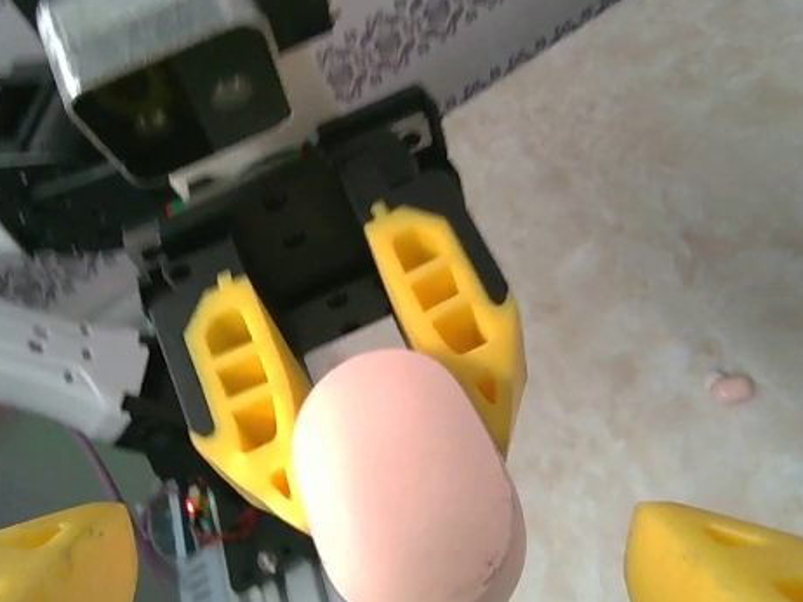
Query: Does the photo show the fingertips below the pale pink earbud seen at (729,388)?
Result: yes
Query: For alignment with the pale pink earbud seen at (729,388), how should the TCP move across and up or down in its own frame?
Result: right by 0.217 metres / down by 0.171 metres
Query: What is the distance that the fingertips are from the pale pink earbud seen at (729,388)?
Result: approx 0.392 metres
